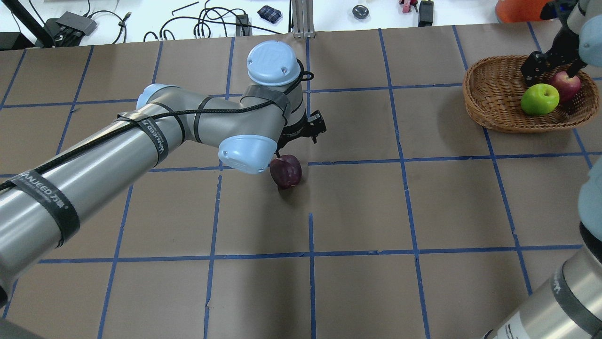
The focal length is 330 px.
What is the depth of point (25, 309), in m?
0.770
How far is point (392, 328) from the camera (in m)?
0.711
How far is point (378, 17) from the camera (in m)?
1.200
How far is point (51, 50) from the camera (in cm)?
111.8
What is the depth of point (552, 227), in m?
0.785
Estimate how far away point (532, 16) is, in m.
1.056
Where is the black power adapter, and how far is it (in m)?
(425, 16), 1.152 m
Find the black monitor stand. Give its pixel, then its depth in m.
(23, 15), 1.129 m
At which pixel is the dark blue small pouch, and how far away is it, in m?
(270, 14), 1.208 m
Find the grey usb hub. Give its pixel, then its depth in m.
(85, 26), 1.229 m
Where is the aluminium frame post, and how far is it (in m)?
(302, 10), 0.972 m
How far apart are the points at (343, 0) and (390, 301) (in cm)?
105.6
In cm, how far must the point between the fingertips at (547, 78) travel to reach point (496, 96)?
14.4
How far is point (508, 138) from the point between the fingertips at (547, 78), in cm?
16.8
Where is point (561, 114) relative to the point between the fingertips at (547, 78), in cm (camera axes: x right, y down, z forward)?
11.9, 6.5, 11.0
